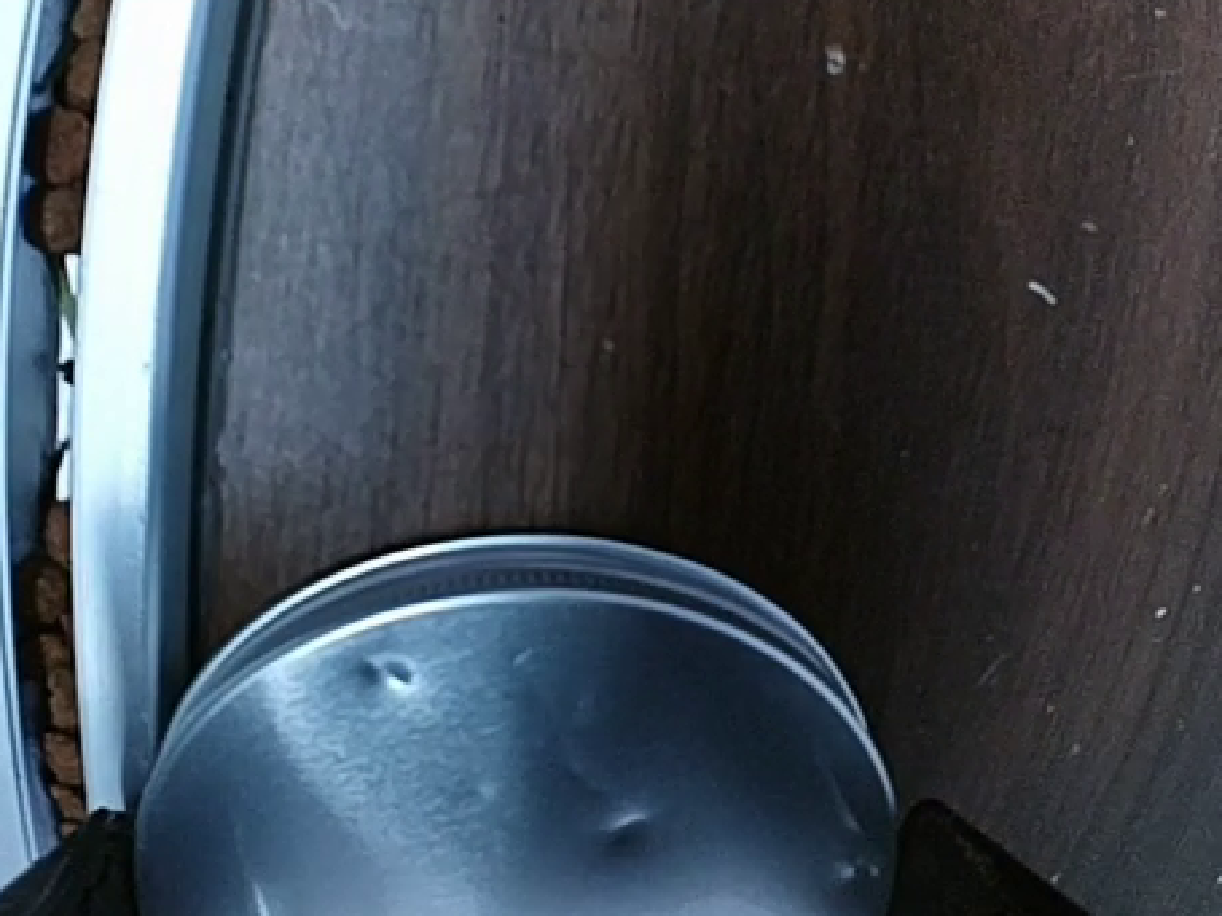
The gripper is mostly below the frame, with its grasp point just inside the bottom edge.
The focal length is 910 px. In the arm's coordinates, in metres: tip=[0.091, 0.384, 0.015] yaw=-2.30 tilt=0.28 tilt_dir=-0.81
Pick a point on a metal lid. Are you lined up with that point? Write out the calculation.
Metal lid: at (500, 785)
Spot straight below the gripper: (520, 870)
Error right in the image ≈ -0.002 m
Error up in the image ≈ 0.019 m
Image right, in the arm's axes = (cos(yaw), sin(yaw)) = (cos(-2.30), sin(-2.30)) = (-0.666, -0.746)
Image up, in the arm's axes = (-sin(yaw), cos(yaw)) = (0.746, -0.666)
Move = error right · image right + error up · image up = -0.002 · (-0.666, -0.746) + 0.019 · (0.746, -0.666) = (0.016, -0.011) m
Goal = tip + move = (0.091, 0.384) + (0.016, -0.011) = (0.107, 0.373) m
Length of the move = √(0.016² + (-0.011)²) = 0.019 m
Lined up (within 0.02 m)? 0.019 < 0.02, so yes
